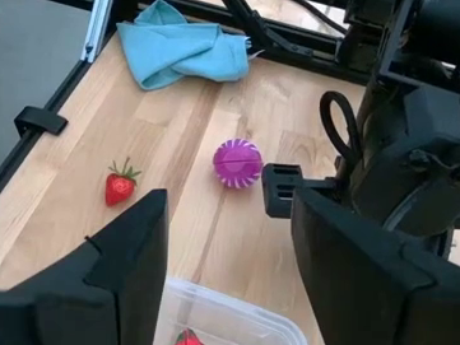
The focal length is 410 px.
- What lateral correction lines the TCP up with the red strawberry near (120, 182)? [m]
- left by 0.084 m
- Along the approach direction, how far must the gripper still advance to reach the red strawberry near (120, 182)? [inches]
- 11.6 in
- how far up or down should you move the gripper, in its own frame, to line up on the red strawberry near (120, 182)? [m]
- down by 0.145 m
